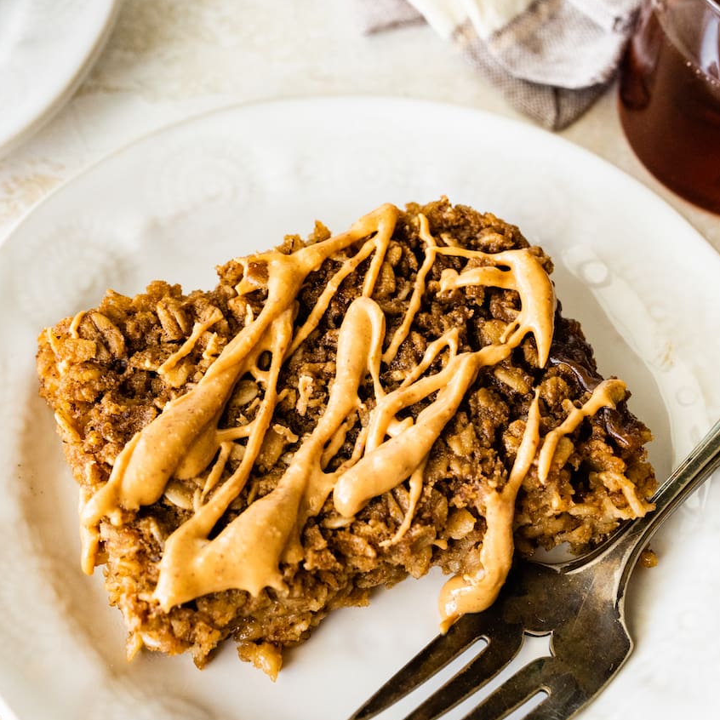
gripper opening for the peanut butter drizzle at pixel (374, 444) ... 7.4 cm
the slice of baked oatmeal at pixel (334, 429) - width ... 6.7 cm
